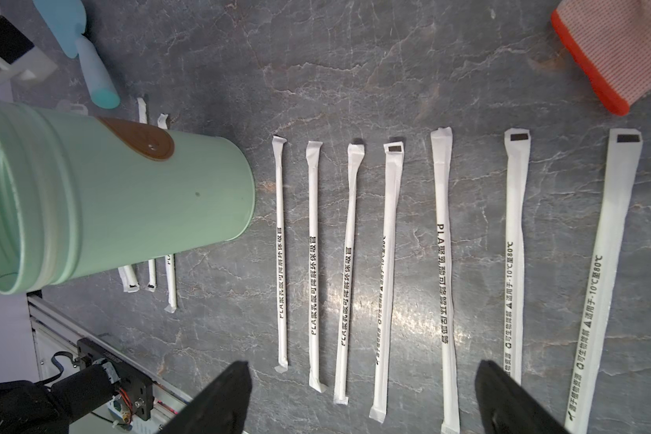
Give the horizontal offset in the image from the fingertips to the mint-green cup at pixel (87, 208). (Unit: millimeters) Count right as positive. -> -160
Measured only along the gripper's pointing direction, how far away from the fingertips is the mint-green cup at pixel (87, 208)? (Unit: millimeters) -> 79
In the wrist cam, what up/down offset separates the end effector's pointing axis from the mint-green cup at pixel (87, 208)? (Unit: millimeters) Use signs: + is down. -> -29
